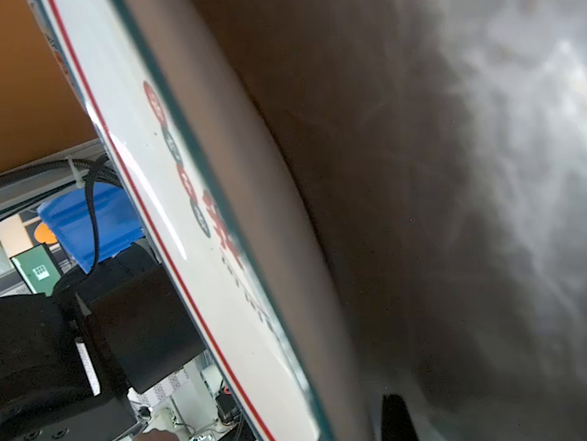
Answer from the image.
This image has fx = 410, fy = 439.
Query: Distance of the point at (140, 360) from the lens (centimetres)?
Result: Approx. 26.6 centimetres.
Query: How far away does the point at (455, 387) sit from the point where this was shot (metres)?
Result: Approx. 0.074 metres.
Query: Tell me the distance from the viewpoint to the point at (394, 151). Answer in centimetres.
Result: Approx. 5.8 centimetres.
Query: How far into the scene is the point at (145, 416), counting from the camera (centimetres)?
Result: Approx. 28.8 centimetres.
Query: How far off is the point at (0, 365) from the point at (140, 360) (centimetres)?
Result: Approx. 6.3 centimetres.
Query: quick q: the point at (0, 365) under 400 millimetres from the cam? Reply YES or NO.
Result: YES.
